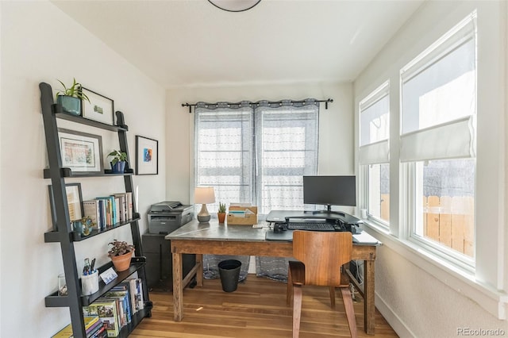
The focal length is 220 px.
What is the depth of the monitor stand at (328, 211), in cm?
247.9
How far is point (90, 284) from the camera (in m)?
1.51
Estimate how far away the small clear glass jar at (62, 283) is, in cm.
147.9
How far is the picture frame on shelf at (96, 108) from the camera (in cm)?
188.3
